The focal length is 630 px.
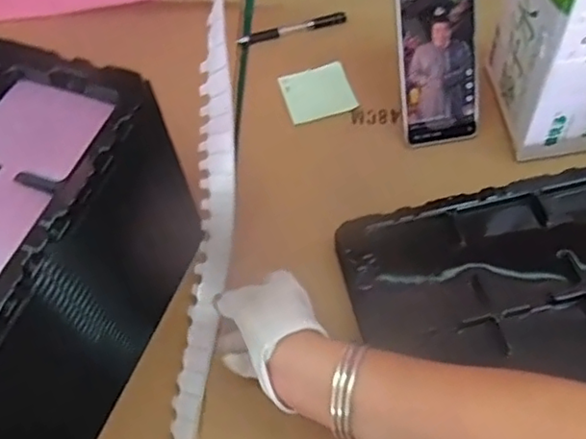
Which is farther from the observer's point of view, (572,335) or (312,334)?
(572,335)

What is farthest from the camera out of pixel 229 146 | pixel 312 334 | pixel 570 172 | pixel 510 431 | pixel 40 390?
pixel 570 172

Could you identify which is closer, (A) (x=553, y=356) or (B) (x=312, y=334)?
(B) (x=312, y=334)

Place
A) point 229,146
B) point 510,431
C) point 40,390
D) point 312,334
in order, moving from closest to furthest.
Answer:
1. point 510,431
2. point 312,334
3. point 40,390
4. point 229,146

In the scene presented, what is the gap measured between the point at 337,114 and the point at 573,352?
0.335 m

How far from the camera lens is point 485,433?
0.359 metres

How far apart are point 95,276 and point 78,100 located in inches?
5.74

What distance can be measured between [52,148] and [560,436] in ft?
1.191

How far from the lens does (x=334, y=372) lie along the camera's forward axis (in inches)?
16.49

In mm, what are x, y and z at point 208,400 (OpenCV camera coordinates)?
(-72, 155, 537)

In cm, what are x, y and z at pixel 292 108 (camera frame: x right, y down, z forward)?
(-0.1, -12.5, 69.8)

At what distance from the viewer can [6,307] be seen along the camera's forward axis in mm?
370

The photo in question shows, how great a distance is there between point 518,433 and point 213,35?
338mm

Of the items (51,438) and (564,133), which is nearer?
(51,438)

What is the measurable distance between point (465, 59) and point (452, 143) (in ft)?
0.293

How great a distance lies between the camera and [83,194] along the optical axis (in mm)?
409

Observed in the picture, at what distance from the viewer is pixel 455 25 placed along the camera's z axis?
0.604m

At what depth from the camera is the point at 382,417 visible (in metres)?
0.391

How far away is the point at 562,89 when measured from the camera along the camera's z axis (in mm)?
560

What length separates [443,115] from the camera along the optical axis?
0.643 m

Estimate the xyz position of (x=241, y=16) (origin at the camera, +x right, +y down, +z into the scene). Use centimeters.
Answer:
(-6.6, -25.7, 78.6)

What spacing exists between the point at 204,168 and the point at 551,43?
0.314 meters

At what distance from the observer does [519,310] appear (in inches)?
20.74
